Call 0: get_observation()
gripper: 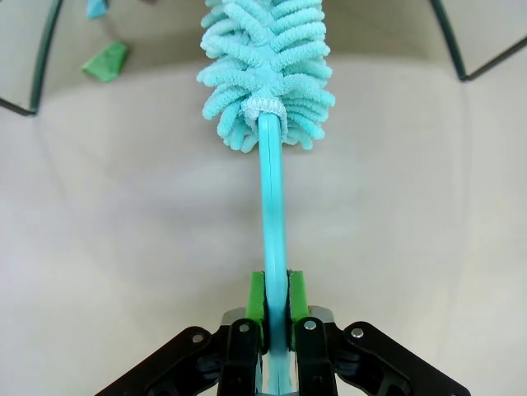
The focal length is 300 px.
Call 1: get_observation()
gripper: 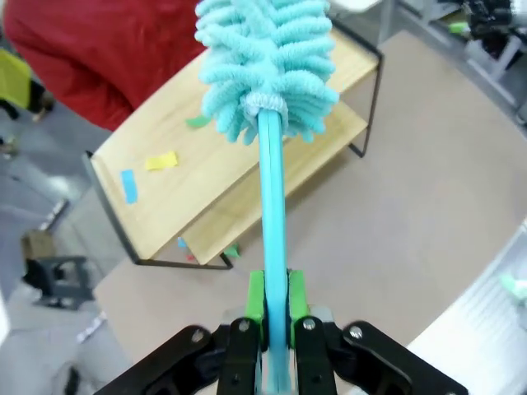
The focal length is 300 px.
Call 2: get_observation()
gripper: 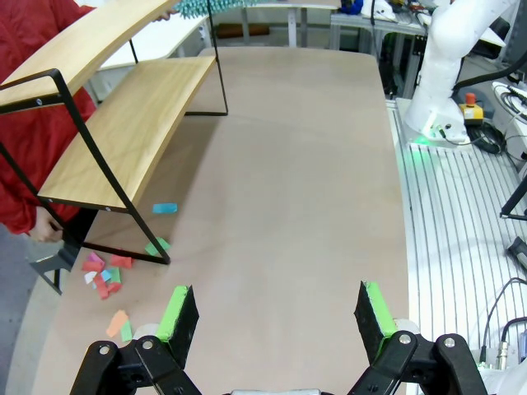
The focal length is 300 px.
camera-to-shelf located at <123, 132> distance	0.441 meters
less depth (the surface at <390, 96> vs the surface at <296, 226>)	the surface at <296, 226>
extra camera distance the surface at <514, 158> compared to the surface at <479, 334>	0.276 meters
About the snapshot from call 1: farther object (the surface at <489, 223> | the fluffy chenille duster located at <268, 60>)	the surface at <489, 223>
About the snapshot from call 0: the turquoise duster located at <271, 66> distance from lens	0.128 meters
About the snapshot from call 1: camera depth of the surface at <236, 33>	0.117 meters
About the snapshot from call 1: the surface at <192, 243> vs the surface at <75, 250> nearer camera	the surface at <192, 243>
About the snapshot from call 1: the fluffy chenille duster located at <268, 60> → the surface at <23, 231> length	3.008 meters
